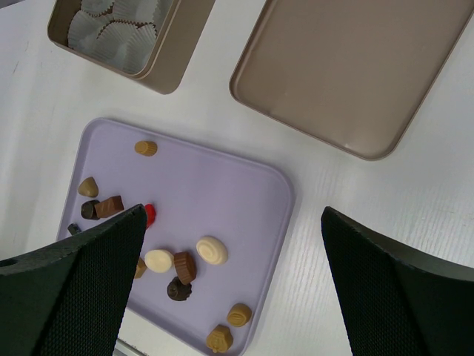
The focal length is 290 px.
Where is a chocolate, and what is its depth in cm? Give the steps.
Pixel: (178, 291)
Edges: (168, 284), (188, 296)
Apparent size = √((188 - 168)² + (296 - 284)²) = 23 px
True size ≈ 2.7 cm
Depth = focal length × true size / apparent size = 290 × 2.7 / 23 = 34.0 cm
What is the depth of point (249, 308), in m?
0.310
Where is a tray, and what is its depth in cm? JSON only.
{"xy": [204, 190], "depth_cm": 33.9}
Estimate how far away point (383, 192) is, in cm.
27.1
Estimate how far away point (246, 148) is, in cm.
32.5
